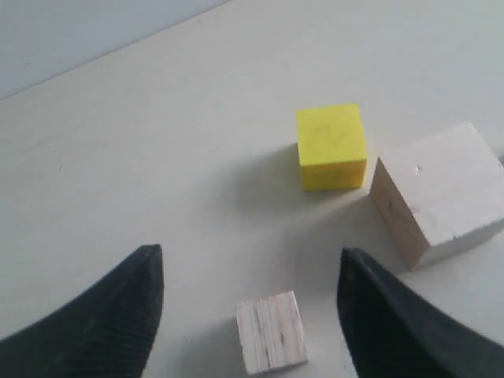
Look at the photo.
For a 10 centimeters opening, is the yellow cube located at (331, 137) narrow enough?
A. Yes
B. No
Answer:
A
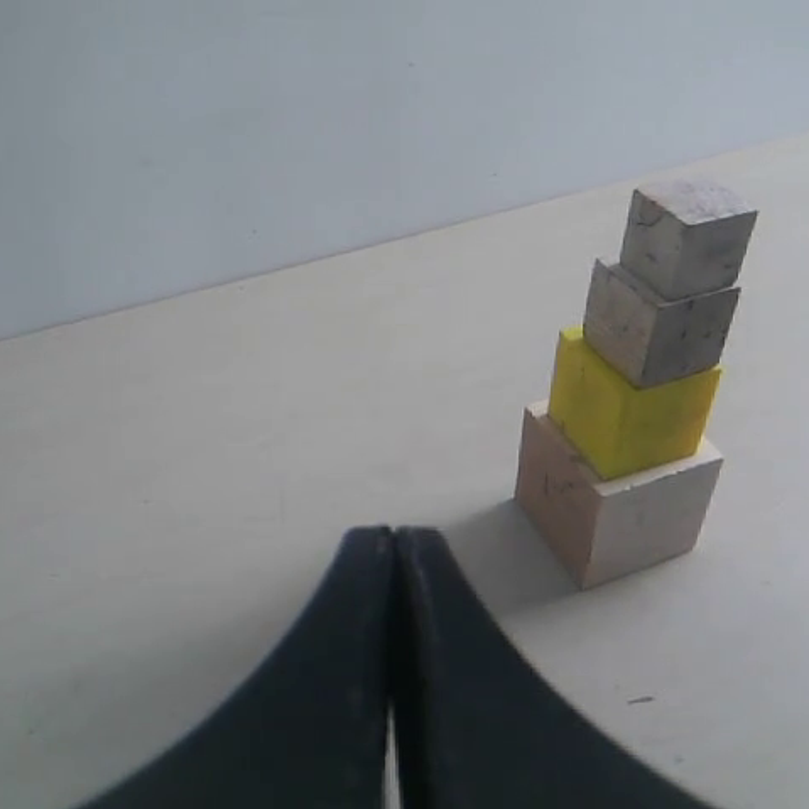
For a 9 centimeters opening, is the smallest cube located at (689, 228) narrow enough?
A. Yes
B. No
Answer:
A
